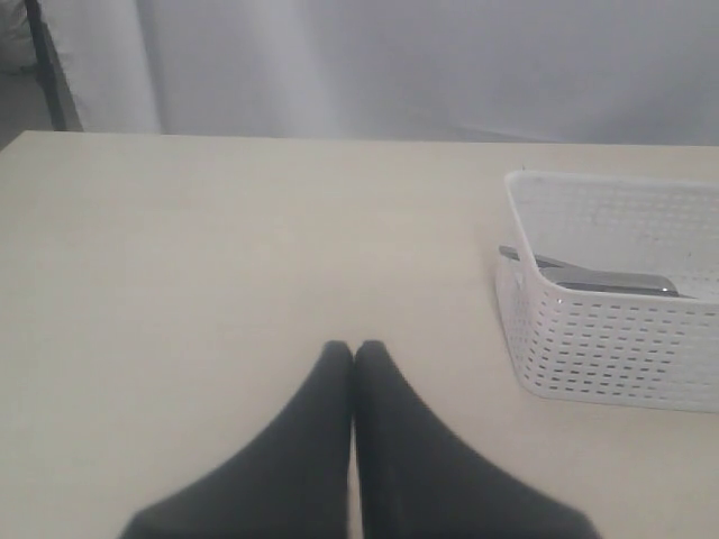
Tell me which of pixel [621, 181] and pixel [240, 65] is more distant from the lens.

pixel [240, 65]

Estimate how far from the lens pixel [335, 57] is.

775 mm

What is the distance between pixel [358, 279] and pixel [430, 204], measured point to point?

159 mm

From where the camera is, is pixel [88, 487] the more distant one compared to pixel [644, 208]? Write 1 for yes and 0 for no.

0

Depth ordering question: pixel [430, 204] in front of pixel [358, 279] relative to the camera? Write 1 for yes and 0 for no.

0

